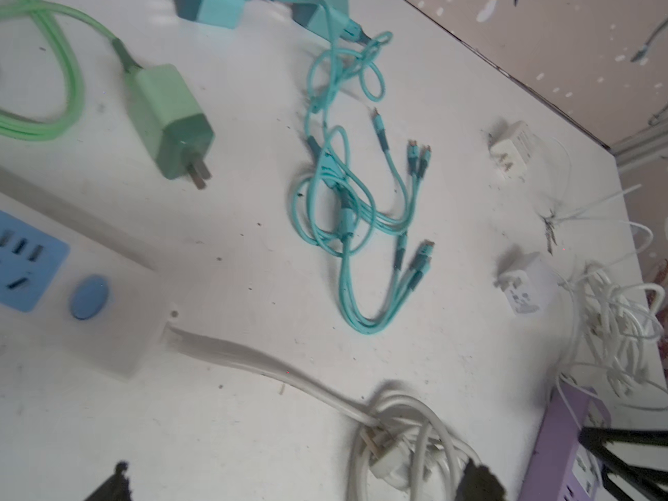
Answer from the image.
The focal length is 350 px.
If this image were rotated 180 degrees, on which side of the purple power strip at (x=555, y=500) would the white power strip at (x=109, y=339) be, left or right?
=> right
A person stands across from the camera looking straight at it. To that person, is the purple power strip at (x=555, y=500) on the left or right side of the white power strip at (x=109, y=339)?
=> left
